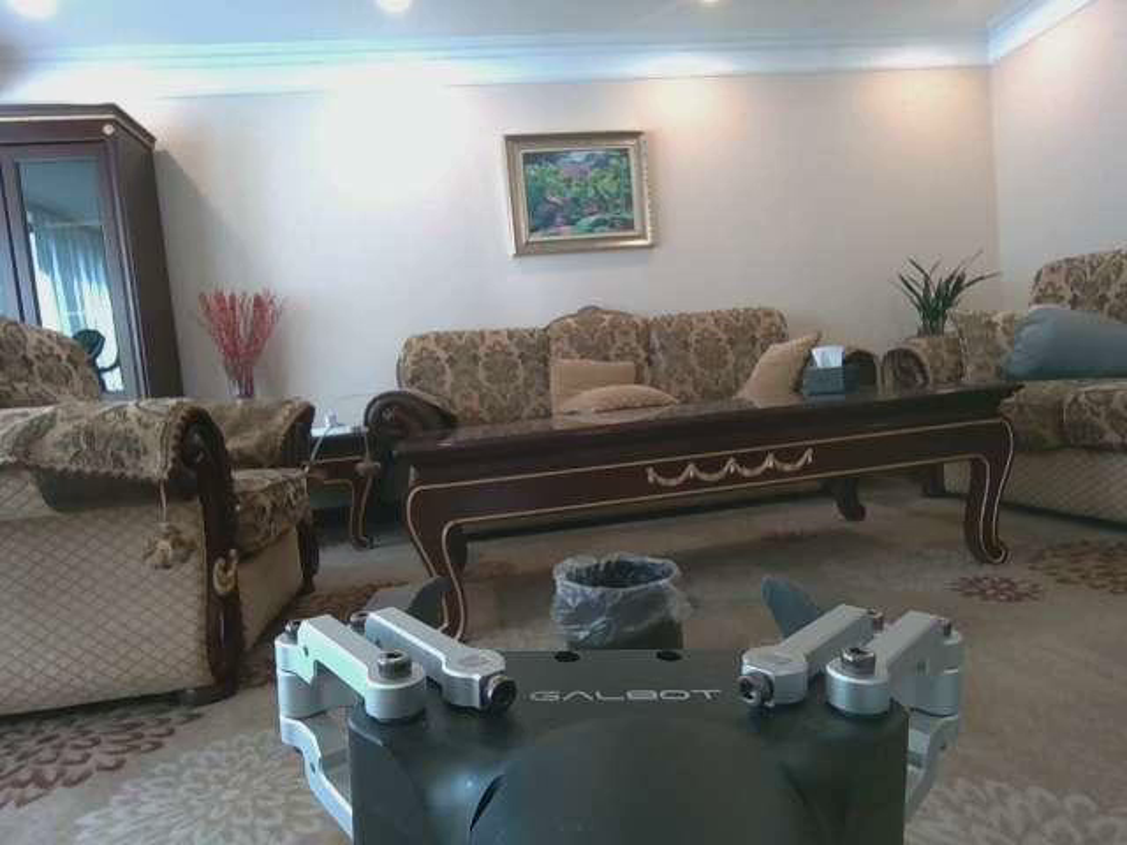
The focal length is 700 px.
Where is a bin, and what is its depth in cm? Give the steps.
Position in the image: (617, 601)
Edge pixels: (553, 601), (687, 601)
Span in the image = 687 - 553 = 134 px
Actual span ~ 23.4 cm
Distance from the camera = focal length * actual span / span in the image = 700 * 23.4 / 134 = 122.2 cm
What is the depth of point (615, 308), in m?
3.922
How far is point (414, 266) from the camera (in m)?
3.760
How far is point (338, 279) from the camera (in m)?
3.704
